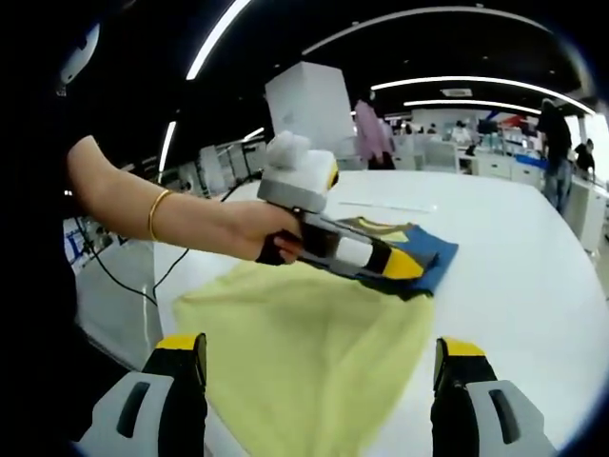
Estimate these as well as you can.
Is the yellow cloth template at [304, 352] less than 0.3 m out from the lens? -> Yes
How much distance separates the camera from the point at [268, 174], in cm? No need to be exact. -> Roughly 18 cm
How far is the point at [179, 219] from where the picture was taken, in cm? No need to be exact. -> Roughly 17 cm
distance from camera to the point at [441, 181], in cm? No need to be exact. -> Roughly 68 cm
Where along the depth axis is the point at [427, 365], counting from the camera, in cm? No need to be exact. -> Roughly 14 cm
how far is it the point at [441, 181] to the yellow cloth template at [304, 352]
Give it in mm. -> Roughly 802 mm
